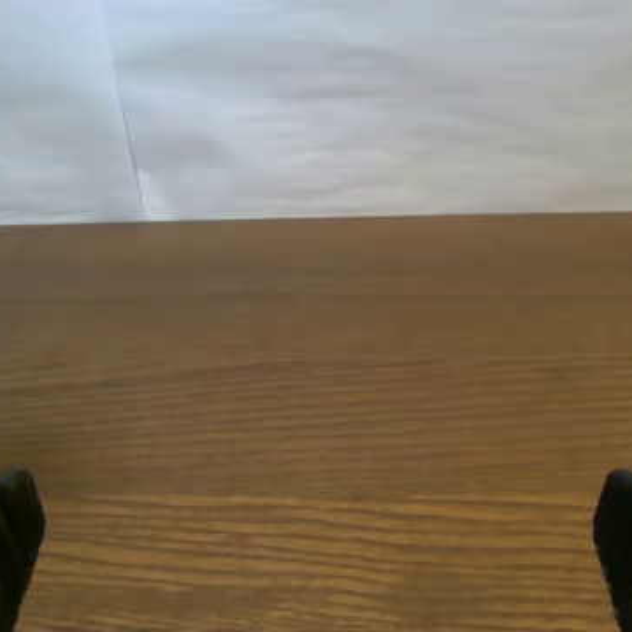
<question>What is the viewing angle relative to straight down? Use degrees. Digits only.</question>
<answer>58</answer>
